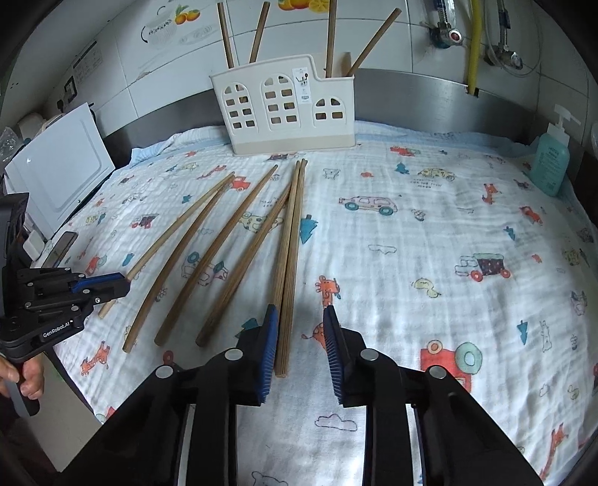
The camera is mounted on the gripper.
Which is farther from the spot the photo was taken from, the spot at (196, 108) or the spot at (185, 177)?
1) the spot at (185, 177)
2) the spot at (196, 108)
2) the spot at (196, 108)
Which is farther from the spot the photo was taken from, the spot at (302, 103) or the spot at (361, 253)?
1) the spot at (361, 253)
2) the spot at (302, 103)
2) the spot at (302, 103)
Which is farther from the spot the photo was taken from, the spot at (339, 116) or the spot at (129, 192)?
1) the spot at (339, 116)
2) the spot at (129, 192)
2) the spot at (129, 192)
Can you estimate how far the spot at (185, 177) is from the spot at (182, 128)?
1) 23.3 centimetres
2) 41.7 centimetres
1) 23.3 centimetres
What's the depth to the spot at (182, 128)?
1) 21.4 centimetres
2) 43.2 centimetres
2) 43.2 centimetres
